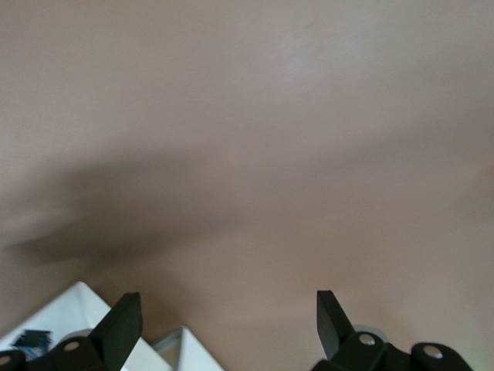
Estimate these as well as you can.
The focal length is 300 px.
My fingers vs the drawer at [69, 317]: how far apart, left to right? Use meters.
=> 0.249m to the left
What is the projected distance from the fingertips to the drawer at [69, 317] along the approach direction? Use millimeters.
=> 255mm
